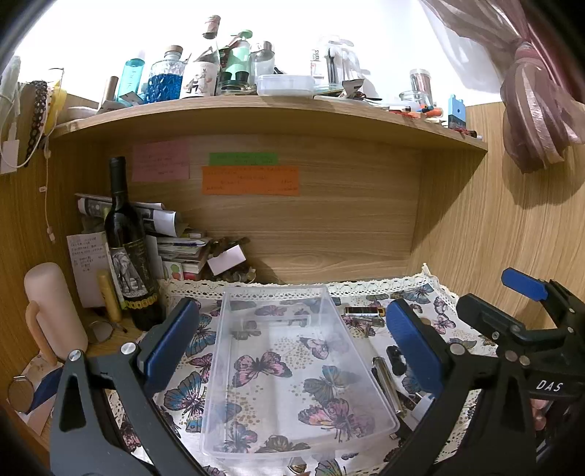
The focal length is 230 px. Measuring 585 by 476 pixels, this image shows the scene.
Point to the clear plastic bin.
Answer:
(292,370)

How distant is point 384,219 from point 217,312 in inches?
16.83

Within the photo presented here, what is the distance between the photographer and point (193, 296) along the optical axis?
381 mm

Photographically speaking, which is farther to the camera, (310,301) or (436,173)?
(436,173)

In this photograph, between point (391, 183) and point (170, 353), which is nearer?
point (170, 353)

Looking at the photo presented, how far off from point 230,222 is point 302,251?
0.17 m

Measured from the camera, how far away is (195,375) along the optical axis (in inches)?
9.28

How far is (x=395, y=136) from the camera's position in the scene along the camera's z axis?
34.7 cm

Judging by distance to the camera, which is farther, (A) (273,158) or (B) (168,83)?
(A) (273,158)

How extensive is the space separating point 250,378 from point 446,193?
51.1 cm

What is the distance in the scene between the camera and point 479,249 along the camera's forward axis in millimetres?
319

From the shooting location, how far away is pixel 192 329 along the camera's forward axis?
0.09 m

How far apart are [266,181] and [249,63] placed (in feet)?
0.80

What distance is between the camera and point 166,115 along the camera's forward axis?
22.5 cm

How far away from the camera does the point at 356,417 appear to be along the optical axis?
0.19m

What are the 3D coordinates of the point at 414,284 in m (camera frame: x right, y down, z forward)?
(0.290, 0.115, 0.473)

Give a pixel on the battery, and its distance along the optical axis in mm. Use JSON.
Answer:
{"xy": [363, 311], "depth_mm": 395}

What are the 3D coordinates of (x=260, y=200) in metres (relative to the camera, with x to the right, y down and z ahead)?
(-0.069, -0.076, 0.469)

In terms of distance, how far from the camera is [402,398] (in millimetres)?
207
